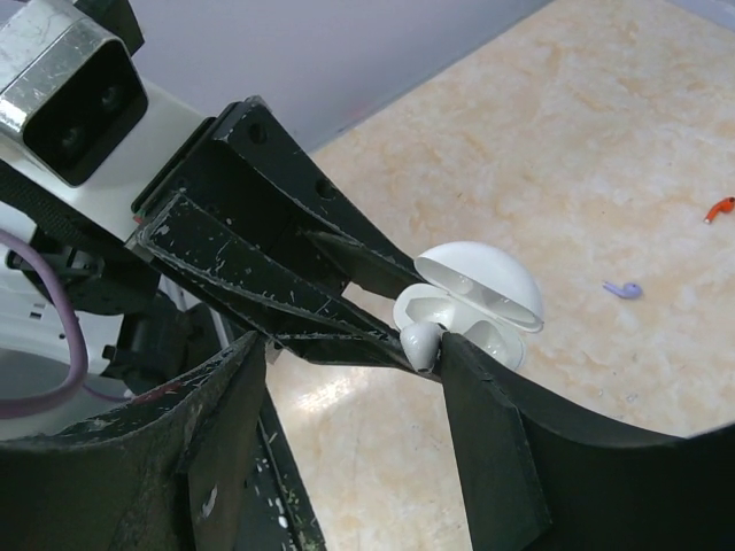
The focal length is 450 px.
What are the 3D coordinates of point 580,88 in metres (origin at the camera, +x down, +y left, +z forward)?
(-0.245, -0.275, 0.574)

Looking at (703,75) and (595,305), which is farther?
(703,75)

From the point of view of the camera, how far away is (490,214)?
531 mm

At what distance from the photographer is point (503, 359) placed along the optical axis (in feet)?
0.489

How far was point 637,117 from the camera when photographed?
1.733ft

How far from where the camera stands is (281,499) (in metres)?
0.455

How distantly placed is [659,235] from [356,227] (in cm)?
41.4

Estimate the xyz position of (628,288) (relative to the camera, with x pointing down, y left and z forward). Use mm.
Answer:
(9, -255, 435)

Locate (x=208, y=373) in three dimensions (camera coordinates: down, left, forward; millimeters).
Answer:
(22, 37, 104)

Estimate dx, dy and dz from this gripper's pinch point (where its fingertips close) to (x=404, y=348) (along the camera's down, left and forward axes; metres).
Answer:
(0.003, -0.016, 0.001)

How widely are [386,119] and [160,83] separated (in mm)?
309

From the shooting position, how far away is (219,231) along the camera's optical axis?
0.522ft

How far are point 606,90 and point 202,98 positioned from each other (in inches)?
20.93

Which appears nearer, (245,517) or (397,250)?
(397,250)

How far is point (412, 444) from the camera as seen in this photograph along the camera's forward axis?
17.29 inches

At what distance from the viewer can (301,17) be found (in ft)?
1.949

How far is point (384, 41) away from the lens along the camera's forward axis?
667 mm

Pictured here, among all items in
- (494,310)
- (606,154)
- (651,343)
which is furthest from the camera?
(606,154)

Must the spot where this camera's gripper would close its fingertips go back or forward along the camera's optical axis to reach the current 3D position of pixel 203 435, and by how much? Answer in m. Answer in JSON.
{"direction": "back", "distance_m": 0.061}

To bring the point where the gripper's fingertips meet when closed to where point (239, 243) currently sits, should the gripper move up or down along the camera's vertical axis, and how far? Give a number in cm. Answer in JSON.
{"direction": "up", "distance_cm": 3.3}

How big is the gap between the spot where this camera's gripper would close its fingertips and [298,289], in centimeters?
3.2

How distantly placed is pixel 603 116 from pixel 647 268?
8.35 inches

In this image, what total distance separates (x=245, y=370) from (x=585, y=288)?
0.422m

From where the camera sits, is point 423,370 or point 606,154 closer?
point 423,370

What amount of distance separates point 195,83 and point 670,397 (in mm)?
649

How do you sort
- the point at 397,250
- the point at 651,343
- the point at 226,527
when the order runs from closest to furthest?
the point at 226,527
the point at 397,250
the point at 651,343

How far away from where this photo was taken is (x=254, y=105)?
0.163 metres
